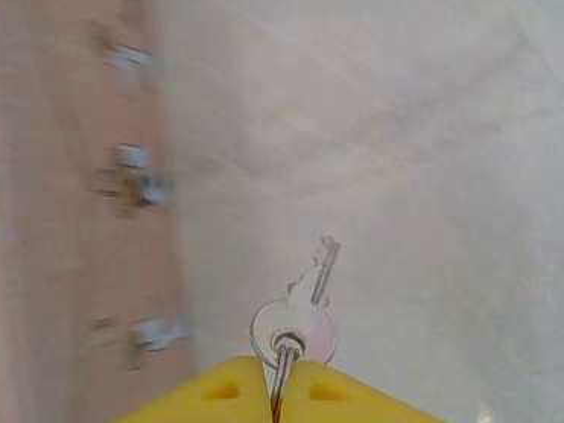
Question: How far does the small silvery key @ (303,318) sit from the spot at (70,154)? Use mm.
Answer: about 79 mm

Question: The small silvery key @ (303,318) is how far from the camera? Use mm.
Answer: about 101 mm

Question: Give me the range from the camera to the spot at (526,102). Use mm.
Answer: about 171 mm

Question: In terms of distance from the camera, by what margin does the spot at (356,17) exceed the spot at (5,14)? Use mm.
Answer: about 53 mm

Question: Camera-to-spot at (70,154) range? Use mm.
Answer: about 147 mm

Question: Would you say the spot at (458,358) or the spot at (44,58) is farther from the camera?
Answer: the spot at (458,358)

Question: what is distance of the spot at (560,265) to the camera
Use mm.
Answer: about 174 mm

